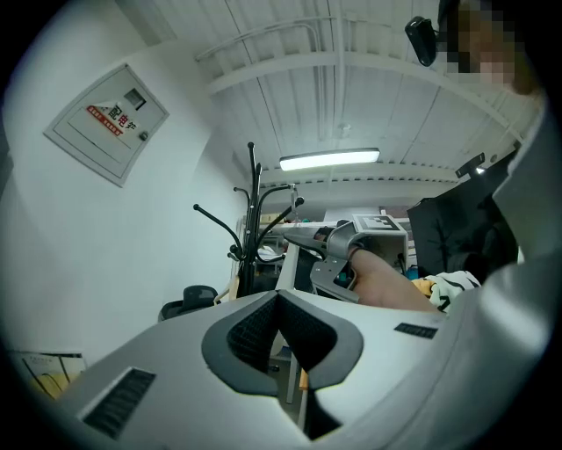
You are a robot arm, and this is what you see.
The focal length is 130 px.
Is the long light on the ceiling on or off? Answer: It's on
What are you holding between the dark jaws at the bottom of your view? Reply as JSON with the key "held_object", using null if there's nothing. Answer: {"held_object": null}
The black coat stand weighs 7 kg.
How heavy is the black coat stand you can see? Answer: 7 kg
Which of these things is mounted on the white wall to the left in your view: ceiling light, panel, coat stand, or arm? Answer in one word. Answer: Panel
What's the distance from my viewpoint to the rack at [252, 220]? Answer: 0.45 meters
